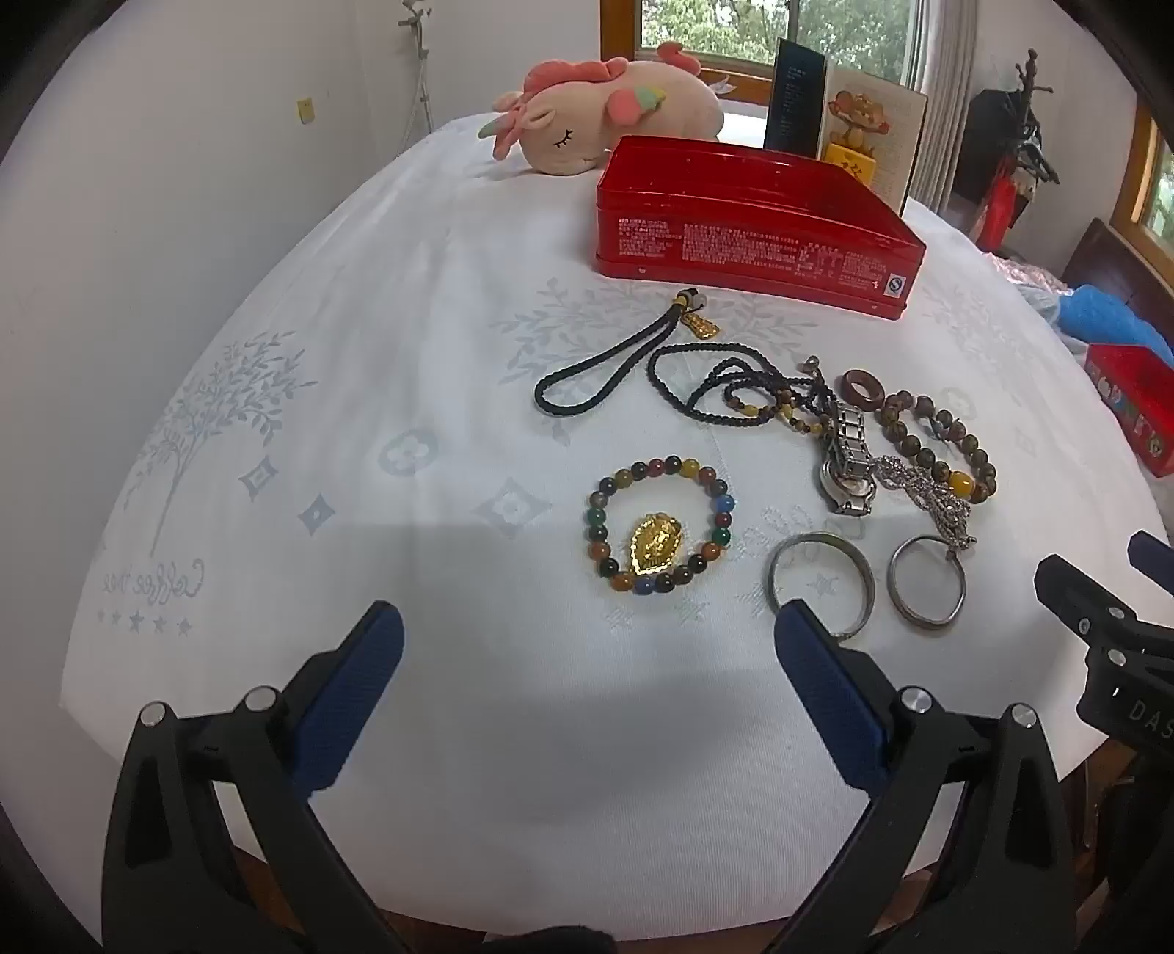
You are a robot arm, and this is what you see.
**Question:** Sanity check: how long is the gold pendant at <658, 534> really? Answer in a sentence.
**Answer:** From one end to the other, the gold pendant at <658, 534> is roughly 2.7 centimeters.

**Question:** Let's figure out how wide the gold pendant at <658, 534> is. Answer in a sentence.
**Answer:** To fit around the gold pendant at <658, 534>, the fingers should spread 1.9 centimeters.

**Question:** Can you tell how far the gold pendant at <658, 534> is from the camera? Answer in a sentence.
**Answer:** The gold pendant at <658, 534> is at a depth of 17.9 centimeters.

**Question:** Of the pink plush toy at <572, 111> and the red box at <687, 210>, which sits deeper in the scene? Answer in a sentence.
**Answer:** Between the pink plush toy at <572, 111> and the red box at <687, 210>, the object deeper in the scene is the pink plush toy.

